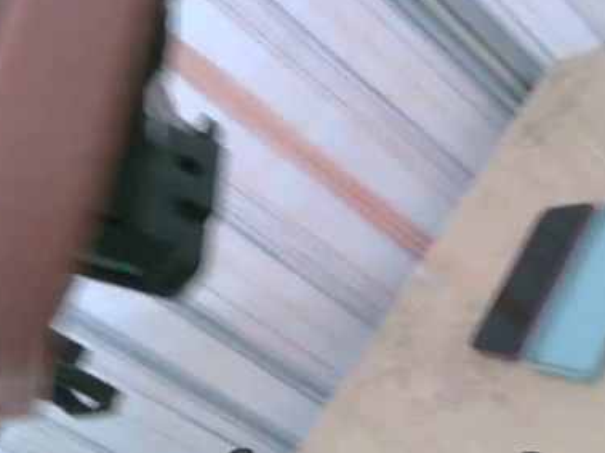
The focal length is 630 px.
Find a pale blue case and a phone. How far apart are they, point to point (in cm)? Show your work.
Pale blue case: at (589, 304), depth ≈ 45.2 cm
Phone: at (504, 328), depth ≈ 51.4 cm
Difference in the image plane ≈ 5.4 cm
Depth difference = 51.4 - 45.2 = 6.2 cm
Total distance = √(difference in the image plane² + depth difference²) = √(5.4² + 6.2²) = 8.2 cm
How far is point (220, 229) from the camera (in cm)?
72.0
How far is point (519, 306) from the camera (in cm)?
51.7
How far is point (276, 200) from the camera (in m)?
0.74
